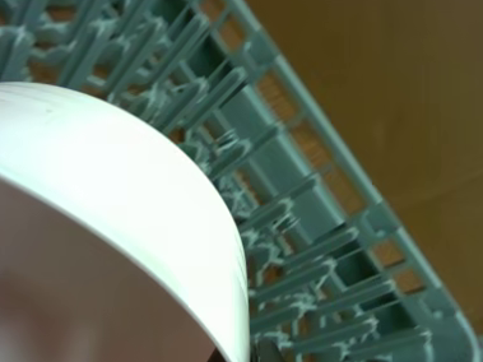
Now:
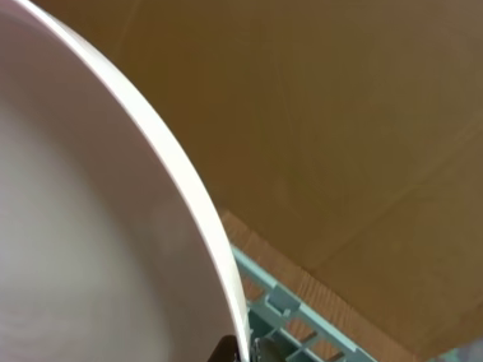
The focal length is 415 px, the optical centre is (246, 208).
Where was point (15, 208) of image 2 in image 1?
out of view
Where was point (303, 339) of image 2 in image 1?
[387, 266]
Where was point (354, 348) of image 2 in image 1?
[438, 285]
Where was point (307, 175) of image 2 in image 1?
[414, 122]
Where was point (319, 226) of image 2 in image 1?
[406, 177]
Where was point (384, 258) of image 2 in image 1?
[462, 224]
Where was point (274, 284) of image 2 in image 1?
[380, 202]
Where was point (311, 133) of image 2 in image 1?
[435, 78]
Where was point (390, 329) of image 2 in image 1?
hidden
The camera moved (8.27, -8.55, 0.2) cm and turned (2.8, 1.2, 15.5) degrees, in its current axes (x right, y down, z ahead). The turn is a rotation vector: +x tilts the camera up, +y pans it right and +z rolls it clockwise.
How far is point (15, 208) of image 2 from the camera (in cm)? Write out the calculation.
Same point in image 1: out of view, so can't triangulate
Depth ≈ 13.6 cm
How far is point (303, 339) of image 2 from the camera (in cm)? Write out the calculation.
Same point in image 1: (387, 266)
Lens distortion: small
With the camera's turn undone = (387, 266) rotated by (-2.8, -1.2, -15.5) degrees = (391, 247)
Shift in y = 247 - 339 = -92 px
Pixels from centre = 247 - 208 = 39 px
Depth = (focal length * move down - pixels from centre * move ahead) / shift = (415 * (-8.55) - 39 * 0.2) / (-92) = (-3548.25 - 7.8) / (-92) = -3556.05 / (-92) = 38.7 cm
